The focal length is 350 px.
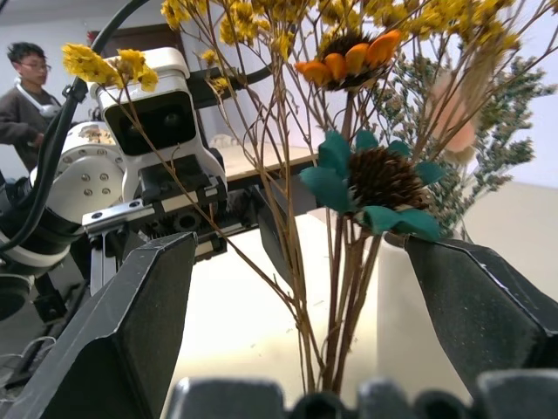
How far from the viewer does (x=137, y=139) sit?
183 mm

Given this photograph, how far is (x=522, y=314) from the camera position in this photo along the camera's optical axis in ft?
0.200

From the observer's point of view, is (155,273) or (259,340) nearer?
(155,273)

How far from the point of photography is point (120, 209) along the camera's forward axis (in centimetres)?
17.8

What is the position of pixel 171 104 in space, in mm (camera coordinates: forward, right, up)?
(175, -53, 53)

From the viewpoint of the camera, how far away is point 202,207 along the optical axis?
7.72 inches

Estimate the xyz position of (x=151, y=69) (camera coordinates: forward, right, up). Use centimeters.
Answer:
(15.9, -5.7, 6.5)

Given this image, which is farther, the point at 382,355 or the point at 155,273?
the point at 382,355

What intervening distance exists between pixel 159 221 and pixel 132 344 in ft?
0.433

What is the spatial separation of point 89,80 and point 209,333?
34.5 centimetres

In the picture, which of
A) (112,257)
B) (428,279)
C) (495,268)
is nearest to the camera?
(495,268)

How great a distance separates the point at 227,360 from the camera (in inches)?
14.43

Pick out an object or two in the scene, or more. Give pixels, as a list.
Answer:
- yellow stems (335,287)
- person (27,86)

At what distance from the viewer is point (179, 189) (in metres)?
0.186

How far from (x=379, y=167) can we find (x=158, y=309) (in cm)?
7.5

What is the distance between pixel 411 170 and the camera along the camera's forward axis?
105 millimetres

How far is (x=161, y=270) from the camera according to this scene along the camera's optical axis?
0.075 meters
